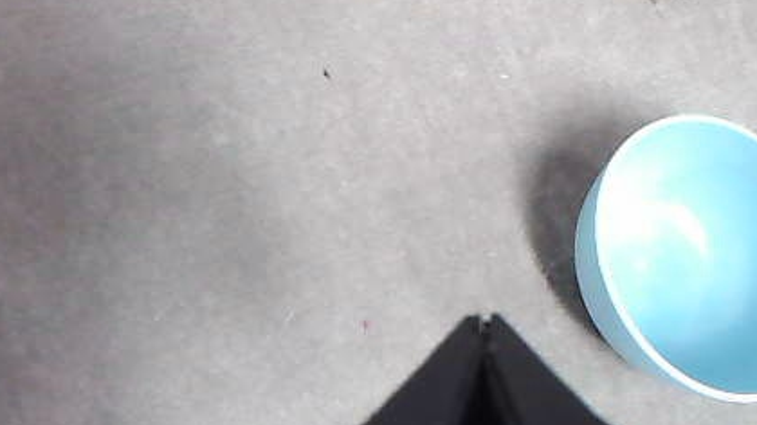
fingers to the bowl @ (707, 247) how far
Answer in a sentence.
Answer: Distance from the claw tips to the bowl is estimated at 289 mm.
